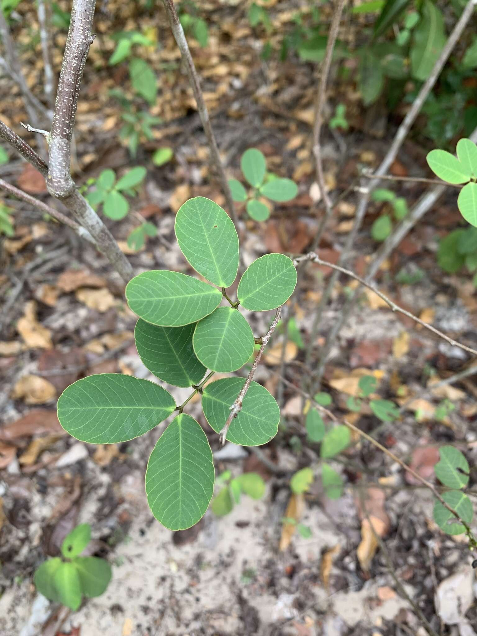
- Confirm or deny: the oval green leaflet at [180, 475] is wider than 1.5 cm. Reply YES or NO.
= YES
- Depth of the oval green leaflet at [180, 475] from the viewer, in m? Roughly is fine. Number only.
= 0.22
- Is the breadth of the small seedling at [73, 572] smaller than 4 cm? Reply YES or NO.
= NO
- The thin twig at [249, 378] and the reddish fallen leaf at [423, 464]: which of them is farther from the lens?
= reddish fallen leaf
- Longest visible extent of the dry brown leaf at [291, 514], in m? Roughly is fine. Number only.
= 0.06
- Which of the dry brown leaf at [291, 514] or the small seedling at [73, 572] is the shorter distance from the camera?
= small seedling
